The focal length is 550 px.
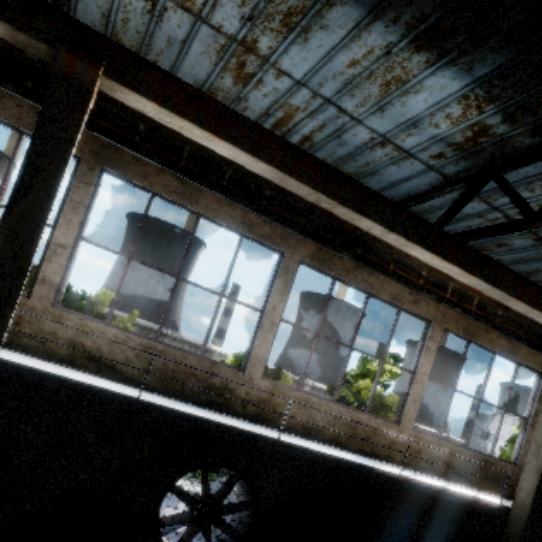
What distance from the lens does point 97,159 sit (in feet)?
34.5

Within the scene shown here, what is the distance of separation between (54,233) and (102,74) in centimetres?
346

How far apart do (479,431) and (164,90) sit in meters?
65.2

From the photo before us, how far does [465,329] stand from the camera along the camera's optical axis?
13.3 metres

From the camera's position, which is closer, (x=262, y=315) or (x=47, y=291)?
(x=47, y=291)

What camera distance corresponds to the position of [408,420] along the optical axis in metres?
12.4

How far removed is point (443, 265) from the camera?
9.67 meters

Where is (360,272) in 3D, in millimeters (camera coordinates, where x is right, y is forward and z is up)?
(2025, 12311, -124)

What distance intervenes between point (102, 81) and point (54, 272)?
367 centimetres

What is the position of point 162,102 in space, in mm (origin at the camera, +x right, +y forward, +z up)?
(-1365, 7873, 2087)

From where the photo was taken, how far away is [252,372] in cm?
1115

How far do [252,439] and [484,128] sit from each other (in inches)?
238

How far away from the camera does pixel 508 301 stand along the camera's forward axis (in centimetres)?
1025

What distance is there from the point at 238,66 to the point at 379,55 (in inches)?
99.0

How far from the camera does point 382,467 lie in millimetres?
9990

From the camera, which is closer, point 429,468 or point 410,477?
point 410,477

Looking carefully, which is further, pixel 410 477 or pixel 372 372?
pixel 372 372

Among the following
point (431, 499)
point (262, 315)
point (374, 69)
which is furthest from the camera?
point (431, 499)

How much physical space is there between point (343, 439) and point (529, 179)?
639 centimetres

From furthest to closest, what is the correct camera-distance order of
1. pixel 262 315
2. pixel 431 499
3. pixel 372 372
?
pixel 372 372 → pixel 431 499 → pixel 262 315

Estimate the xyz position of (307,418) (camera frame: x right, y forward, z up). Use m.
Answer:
(0.80, 11.49, -3.24)

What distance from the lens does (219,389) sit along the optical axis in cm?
1086

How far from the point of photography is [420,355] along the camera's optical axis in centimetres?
1282
